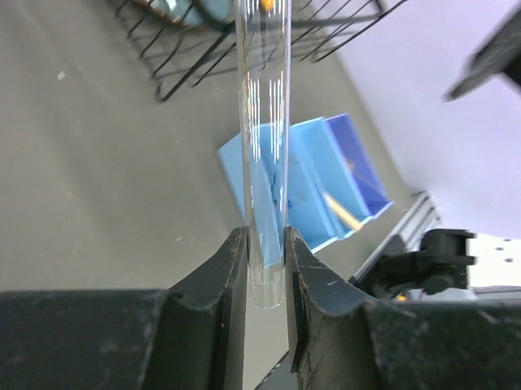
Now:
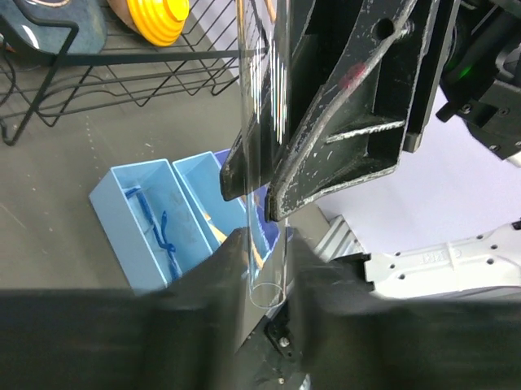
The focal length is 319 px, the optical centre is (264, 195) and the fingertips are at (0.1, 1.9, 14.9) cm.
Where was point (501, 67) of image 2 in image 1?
out of view
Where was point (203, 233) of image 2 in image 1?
[313, 193]
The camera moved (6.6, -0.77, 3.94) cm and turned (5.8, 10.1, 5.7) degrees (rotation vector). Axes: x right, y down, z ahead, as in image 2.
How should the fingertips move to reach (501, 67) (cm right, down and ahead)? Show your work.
Match in image 1: out of view, so can't triangulate
Depth by eye ≈ 19.3 cm
Right of the camera ≈ 14.5 cm
Down from the camera ≈ -7.9 cm
From the fingertips = (right, down, depth) - fingertips = (14.5, -7.9, 19.3) - (0.1, 1.9, 14.9) = (14.4, -9.8, 4.4) cm
Between the fingers? no
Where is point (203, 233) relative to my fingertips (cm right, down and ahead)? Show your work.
Match in image 1: (313, 193)
Lens distortion: small
Without the rotation = (313, 193) rotated by (-5.8, -10.1, -5.7) degrees = (258, 223)
Shift in x = 258 - 203 = 55 px
Pixels from centre = 258 - 264 = -6 px
Depth = (focal length · move right - pixels from centre · move ahead) / shift = (319 · 6.6 - (-6) · 3.94) / 55 = (2105.4 - (-23.64)) / 55 = 2129.04 / 55 = 38.7 cm
Right of the camera = (x - centre x) · depth / focal length = (203 - 264) · 38.7 / 319 = -7.4 cm
Down from the camera = (y - centre y) · depth / focal length = (233 - 195) · 38.7 / 319 = 4.6 cm
From the fingertips = (right, down, depth) - fingertips = (-7.4, 4.6, 38.7) - (0.1, 1.9, 14.9) = (-7.5, 2.7, 23.8) cm
Between the fingers? no
